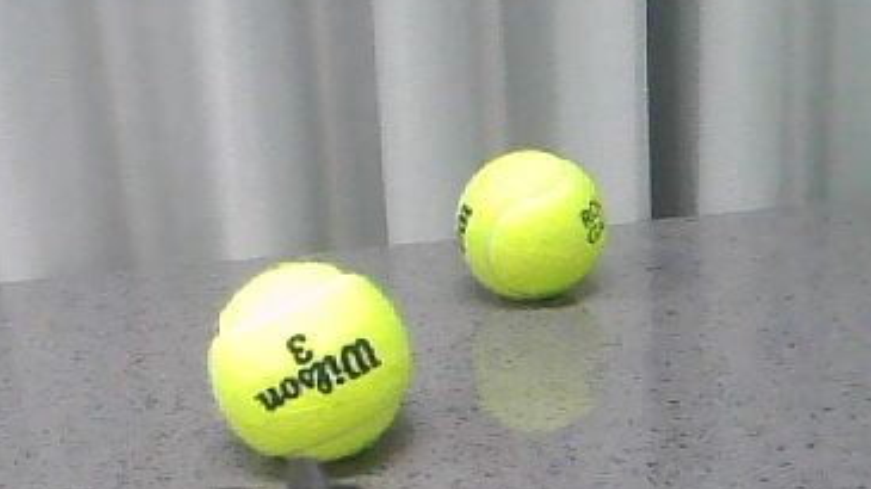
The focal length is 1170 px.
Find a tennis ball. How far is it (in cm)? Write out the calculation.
Pixel: (309, 349)
Edges: (208, 361), (411, 361)
Span in pixels = 411 - 208 = 203 px
True span ~ 6.7 cm
Distance = focal length * true span / span in pixels = 1170 * 6.7 / 203 = 38.6 cm
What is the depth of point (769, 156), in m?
0.654
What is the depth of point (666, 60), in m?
0.654
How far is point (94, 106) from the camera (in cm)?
67.4
